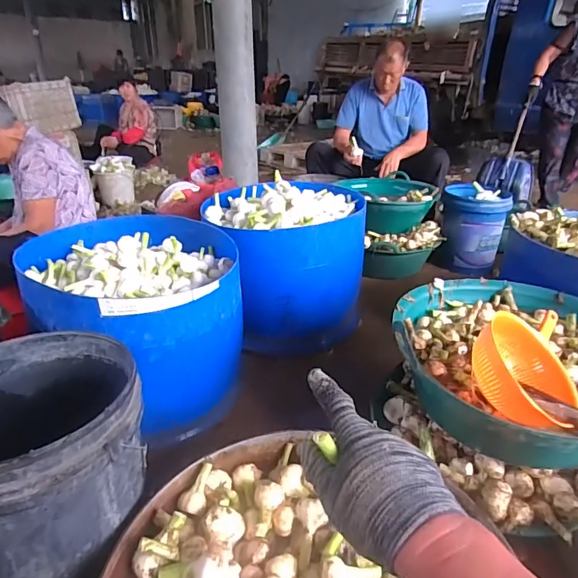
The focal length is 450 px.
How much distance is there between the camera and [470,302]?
116.1 cm

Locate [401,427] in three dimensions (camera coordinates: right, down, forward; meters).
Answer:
(0.254, 0.314, 1.007)

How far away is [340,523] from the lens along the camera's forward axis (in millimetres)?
317

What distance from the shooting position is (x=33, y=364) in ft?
2.96

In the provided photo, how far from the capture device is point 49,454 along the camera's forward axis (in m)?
0.62

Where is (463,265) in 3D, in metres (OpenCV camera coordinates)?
(0.868, -0.119, 2.219)

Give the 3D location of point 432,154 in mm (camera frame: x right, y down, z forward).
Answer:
(801, -751, 2492)

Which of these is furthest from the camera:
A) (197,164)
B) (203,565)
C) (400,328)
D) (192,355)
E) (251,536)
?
(197,164)

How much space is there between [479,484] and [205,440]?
0.75 meters

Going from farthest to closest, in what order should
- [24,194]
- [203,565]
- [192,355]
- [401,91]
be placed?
[401,91], [24,194], [192,355], [203,565]

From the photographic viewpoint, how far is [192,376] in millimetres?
1152

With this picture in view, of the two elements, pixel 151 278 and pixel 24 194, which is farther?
pixel 24 194

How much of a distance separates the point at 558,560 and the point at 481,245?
1.51 metres

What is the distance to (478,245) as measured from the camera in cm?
214.7

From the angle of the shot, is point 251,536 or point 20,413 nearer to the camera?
point 251,536

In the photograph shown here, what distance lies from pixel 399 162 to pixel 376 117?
32.0 cm

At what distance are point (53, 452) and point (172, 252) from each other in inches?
29.68

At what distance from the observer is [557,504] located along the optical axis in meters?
0.82

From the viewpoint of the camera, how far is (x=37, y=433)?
100.3cm

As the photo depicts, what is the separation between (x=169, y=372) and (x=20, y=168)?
1124mm

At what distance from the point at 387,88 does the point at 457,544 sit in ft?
8.53

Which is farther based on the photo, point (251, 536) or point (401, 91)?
point (401, 91)

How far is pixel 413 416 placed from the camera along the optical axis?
1004 mm
